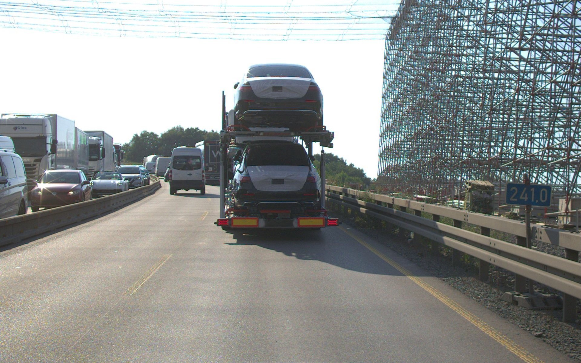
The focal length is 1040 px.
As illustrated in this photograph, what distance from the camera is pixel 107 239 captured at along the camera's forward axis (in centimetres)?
2126

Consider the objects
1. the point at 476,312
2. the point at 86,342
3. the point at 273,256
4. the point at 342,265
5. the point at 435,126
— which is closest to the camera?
the point at 86,342

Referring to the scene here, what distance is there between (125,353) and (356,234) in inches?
613

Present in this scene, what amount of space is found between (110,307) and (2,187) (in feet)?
40.2

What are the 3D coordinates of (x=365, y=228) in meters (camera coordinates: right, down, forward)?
(1.95, 1.28, 26.30)

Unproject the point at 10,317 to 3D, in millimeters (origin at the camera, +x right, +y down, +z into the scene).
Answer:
(-2777, 1387, 10348)

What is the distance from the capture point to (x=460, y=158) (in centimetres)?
5451

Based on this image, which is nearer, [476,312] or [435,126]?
[476,312]

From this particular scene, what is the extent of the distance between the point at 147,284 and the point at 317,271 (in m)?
3.00

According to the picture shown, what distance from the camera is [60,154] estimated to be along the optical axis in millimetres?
46962

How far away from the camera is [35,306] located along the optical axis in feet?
36.6

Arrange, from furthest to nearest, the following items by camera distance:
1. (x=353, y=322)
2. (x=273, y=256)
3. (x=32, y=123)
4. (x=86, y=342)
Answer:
(x=32, y=123) > (x=273, y=256) > (x=353, y=322) > (x=86, y=342)

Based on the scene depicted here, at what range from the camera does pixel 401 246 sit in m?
20.6

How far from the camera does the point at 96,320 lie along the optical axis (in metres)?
10.3

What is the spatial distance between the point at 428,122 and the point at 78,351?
59.8m

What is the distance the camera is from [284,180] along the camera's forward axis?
2087 centimetres

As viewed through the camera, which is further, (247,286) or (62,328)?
(247,286)

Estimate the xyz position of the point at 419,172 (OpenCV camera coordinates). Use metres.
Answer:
(9.13, -0.34, 72.29)

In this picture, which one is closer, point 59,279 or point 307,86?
point 59,279

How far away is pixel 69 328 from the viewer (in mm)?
9795

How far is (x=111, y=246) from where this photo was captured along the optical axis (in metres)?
19.4

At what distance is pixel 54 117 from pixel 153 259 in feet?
102

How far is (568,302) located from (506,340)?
223cm
